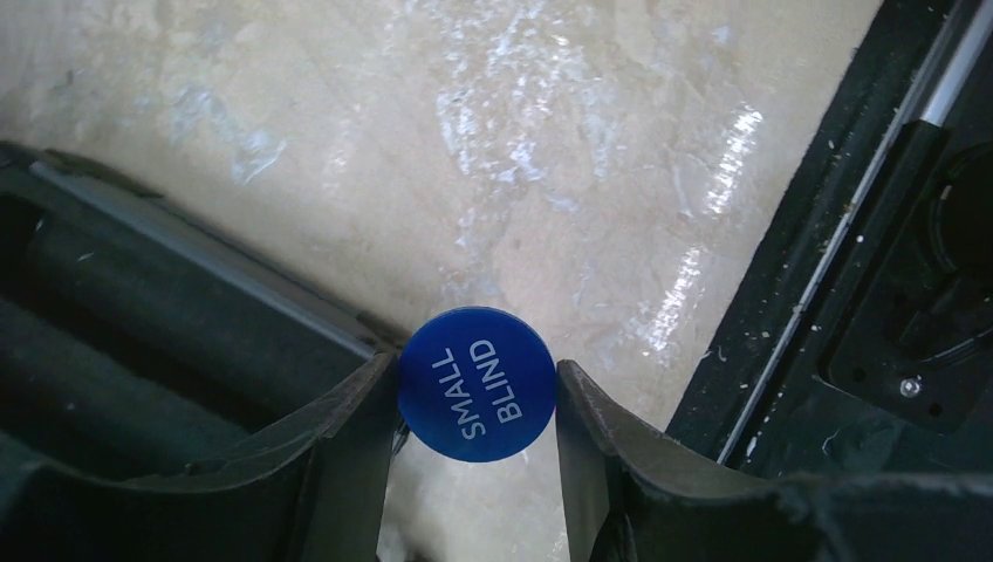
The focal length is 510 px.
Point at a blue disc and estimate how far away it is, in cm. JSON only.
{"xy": [477, 365], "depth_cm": 13.4}
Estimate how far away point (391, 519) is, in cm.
26.6
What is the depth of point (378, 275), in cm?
25.4
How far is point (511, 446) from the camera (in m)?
0.137
